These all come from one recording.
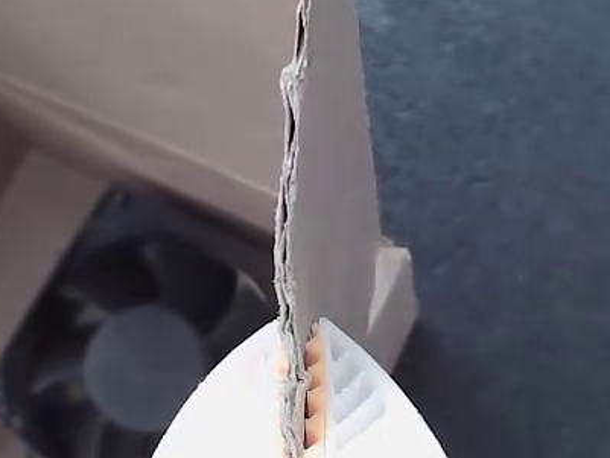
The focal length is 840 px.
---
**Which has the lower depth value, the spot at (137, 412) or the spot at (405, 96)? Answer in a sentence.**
The nearer one is the spot at (137, 412).

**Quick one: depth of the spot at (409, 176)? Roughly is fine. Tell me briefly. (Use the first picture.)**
Looks like 295 mm.

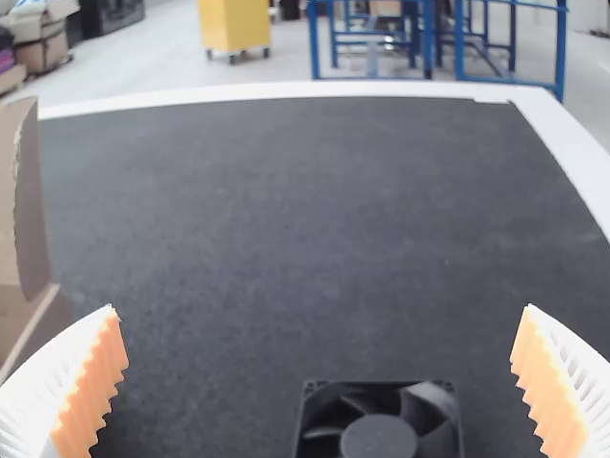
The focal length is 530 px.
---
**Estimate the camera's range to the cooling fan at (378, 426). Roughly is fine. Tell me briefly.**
Approximately 275 mm.

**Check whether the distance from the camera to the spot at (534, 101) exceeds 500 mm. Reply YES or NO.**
YES

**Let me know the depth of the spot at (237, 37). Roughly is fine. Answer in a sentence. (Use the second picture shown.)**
It's 4340 mm away.

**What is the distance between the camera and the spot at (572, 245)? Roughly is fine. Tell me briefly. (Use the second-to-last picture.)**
About 277 mm.

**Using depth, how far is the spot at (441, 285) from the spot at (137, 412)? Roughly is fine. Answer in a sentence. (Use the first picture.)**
I'd say 110 mm.

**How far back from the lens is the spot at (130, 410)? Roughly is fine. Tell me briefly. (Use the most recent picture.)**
About 329 mm.

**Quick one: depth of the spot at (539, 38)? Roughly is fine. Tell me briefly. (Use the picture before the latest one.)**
Roughly 302 mm.

